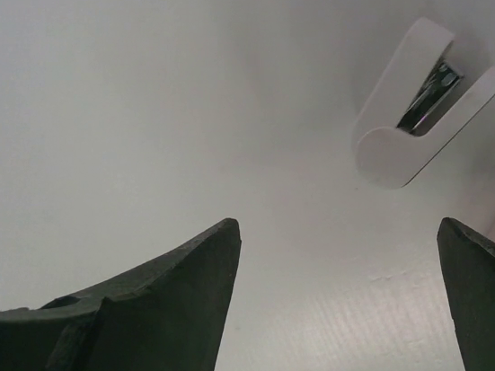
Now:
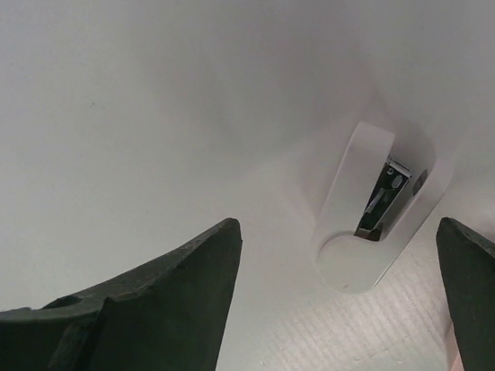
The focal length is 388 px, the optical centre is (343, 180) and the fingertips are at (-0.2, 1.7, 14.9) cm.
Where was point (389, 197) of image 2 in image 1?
[437, 93]
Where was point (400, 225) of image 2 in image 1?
[444, 121]
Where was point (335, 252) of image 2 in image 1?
[374, 144]
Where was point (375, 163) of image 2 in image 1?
[428, 58]
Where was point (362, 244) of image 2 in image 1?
[403, 138]
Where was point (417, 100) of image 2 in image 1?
[482, 4]
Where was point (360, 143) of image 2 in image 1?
[418, 33]
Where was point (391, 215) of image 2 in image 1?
[437, 111]
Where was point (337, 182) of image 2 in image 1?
[385, 77]
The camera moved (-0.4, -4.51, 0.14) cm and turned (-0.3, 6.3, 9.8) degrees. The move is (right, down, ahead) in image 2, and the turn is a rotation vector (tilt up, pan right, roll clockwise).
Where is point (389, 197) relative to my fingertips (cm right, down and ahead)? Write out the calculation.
In image 1: (437, 93)
Lens distortion: small
Corrected for the turn = (437, 93) rotated by (0.3, -6.3, -9.8) degrees = (377, 82)
Disparity in y = 82 - 197 = -115 px
Pixels from centre = 82 - 180 = -98 px
Depth = (focal length * move down - pixels from centre * move ahead) / disparity = (388 * (-4.51) - (-98) * 0.14) / (-115) = (-1749.88 - (-13.72)) / (-115) = -1736.16 / (-115) = 15.1 cm
Right of the camera = (x - centre x) * depth / focal length = (389 - 343) * 15.1 / 388 = 1.8 cm
Down from the camera = (y - centre y) * depth / focal length = (197 - 180) * 15.1 / 388 = 0.7 cm
Offset = (right, down, depth) - fingertips = (1.8, 0.7, 15.1) - (-0.2, 1.7, 14.9) = (2.0, -1.0, 0.2) cm
Between the fingers? maybe
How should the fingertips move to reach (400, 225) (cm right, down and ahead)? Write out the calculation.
In image 1: (444, 121)
Lens distortion: small
Corrected for the turn = (444, 121) rotated by (0.3, -6.3, -9.8) degrees = (388, 108)
Disparity in y = 108 - 225 = -117 px
Pixels from centre = 108 - 180 = -72 px
Depth = (focal length * move down - pixels from centre * move ahead) / disparity = (388 * (-4.51) - (-72) * 0.14) / (-117) = (-1749.88 - (-10.08)) / (-117) = -1739.8 / (-117) = 14.9 cm
Right of the camera = (x - centre x) * depth / focal length = (400 - 343) * 14.9 / 388 = 2.2 cm
Down from the camera = (y - centre y) * depth / focal length = (225 - 180) * 14.9 / 388 = 1.7 cm
Offset = (right, down, depth) - fingertips = (2.2, 1.7, 14.9) - (-0.2, 1.7, 14.9) = (2.4, 0.0, 0.0) cm
Between the fingers? maybe
